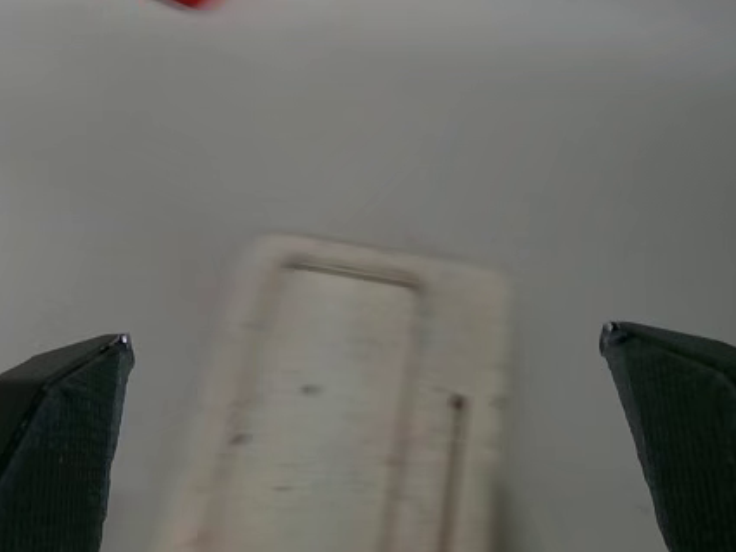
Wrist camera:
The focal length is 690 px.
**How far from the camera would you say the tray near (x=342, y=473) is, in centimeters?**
13.0 centimeters

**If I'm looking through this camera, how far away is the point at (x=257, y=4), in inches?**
8.0 inches

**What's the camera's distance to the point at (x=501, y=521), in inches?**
5.1 inches

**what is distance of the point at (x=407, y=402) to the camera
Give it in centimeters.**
13.8 centimeters

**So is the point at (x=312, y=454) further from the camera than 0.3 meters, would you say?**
No

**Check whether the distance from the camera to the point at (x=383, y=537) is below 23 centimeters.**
Yes

